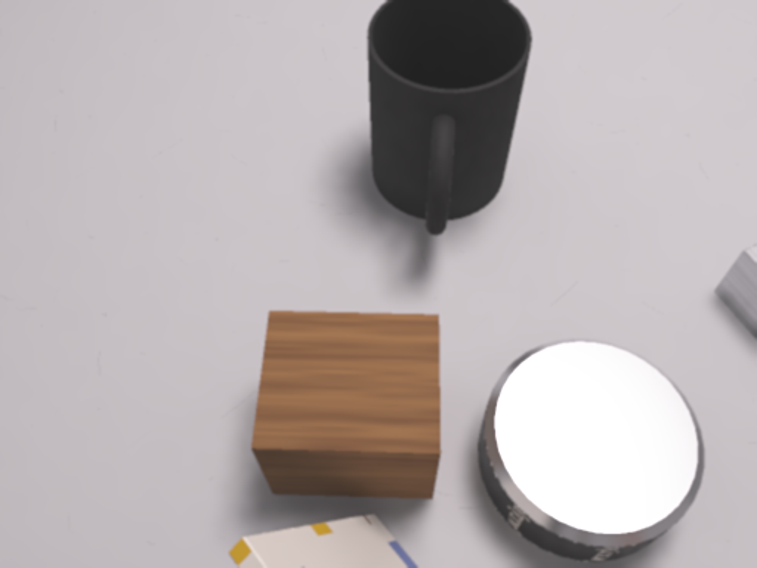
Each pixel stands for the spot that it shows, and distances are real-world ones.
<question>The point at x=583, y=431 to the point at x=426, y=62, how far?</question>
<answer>about 8.1 inches</answer>
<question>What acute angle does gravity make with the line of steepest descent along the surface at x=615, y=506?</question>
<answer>about 90°</answer>
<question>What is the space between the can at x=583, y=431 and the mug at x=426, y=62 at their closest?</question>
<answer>about 2.7 inches</answer>
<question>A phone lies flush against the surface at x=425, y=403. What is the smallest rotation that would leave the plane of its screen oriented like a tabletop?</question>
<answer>about 0°</answer>
